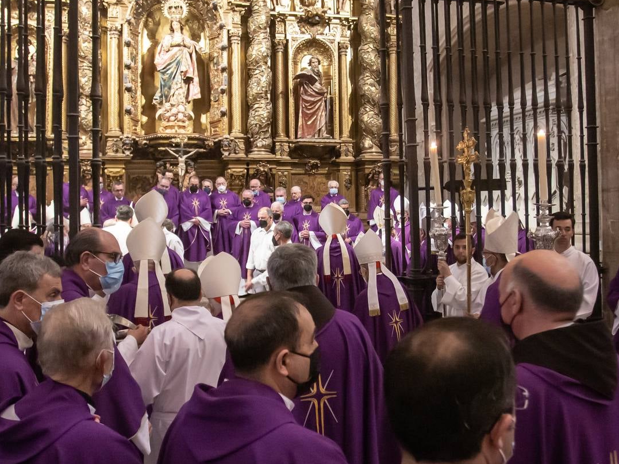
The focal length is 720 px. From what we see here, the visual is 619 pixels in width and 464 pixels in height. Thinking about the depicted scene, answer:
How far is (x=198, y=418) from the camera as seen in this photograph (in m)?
1.98

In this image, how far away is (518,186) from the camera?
1286 centimetres

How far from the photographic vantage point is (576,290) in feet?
7.56

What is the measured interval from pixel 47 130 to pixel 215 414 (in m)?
13.5

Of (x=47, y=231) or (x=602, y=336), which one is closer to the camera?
(x=602, y=336)

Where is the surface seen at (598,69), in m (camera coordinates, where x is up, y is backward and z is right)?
(1.50, -6.67, 2.66)

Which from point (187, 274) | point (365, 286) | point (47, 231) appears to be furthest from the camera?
point (365, 286)

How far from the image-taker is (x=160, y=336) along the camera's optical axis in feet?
12.4

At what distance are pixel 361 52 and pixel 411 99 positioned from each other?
1055 cm

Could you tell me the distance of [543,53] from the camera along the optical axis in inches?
233

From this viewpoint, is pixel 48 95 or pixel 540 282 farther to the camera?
pixel 48 95

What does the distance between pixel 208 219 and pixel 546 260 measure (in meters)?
10.7

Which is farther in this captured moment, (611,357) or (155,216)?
(155,216)

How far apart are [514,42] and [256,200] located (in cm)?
568

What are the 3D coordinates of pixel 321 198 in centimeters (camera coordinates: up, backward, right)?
(73, -1564, 26)

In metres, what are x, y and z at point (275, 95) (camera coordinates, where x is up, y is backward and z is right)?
(2.95, -15.52, -0.73)

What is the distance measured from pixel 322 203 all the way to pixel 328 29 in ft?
12.7

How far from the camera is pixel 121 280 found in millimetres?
4195

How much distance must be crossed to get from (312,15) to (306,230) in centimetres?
576

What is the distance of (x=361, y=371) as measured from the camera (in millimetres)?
3680

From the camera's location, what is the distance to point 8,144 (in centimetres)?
489

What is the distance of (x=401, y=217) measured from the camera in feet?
19.2

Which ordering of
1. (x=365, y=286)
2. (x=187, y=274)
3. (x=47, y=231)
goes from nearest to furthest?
1. (x=187, y=274)
2. (x=47, y=231)
3. (x=365, y=286)
